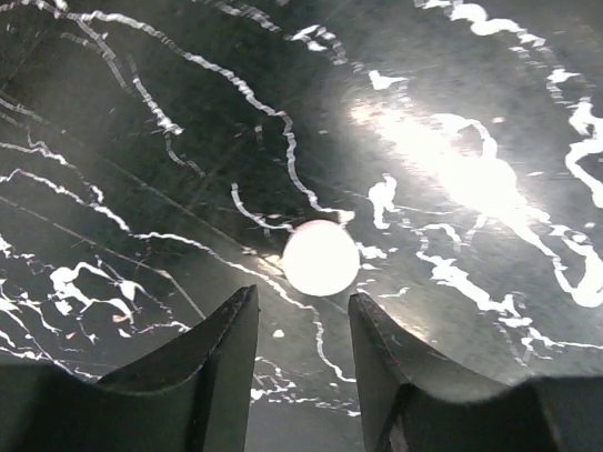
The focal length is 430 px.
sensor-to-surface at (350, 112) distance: 7.1 inches
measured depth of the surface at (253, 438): 9.0 inches
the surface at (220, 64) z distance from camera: 6.9 inches
